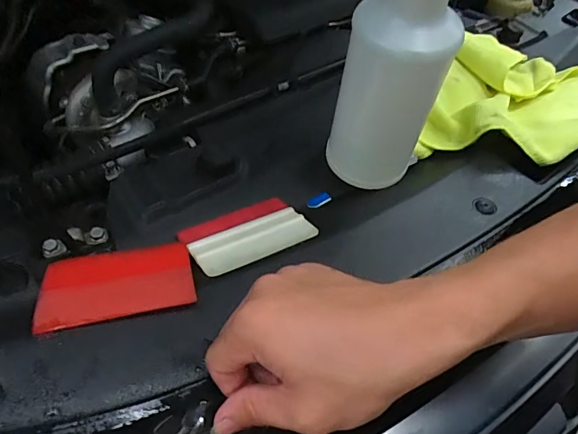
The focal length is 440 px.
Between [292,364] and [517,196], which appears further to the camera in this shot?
[517,196]

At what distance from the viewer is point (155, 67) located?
0.59 meters

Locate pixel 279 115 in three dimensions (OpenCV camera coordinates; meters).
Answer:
(-0.011, -0.115, 0.491)

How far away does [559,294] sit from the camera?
23.7 centimetres

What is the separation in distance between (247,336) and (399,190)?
0.878ft

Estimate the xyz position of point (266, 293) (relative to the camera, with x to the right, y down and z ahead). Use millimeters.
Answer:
(-12, 41, 234)

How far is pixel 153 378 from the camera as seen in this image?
0.27m

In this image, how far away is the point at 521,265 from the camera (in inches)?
9.45

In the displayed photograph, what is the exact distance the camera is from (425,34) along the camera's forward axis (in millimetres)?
305

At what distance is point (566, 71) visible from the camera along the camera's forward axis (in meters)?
0.58

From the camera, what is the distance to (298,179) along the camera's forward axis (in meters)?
0.43

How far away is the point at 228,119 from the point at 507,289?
32.7 cm

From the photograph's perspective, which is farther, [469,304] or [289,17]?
[289,17]

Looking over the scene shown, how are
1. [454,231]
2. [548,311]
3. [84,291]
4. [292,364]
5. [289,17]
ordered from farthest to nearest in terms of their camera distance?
1. [289,17]
2. [454,231]
3. [84,291]
4. [548,311]
5. [292,364]

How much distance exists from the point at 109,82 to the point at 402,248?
384 mm

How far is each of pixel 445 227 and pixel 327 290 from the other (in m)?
0.19

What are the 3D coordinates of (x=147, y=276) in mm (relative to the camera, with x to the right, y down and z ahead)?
(-103, 43, 316)

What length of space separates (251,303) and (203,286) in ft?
0.32

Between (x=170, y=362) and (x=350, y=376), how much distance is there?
0.408 feet

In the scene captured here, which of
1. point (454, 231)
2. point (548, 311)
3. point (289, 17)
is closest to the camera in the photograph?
point (548, 311)

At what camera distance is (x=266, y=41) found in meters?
0.66

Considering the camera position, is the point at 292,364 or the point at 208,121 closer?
the point at 292,364

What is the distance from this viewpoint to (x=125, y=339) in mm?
278
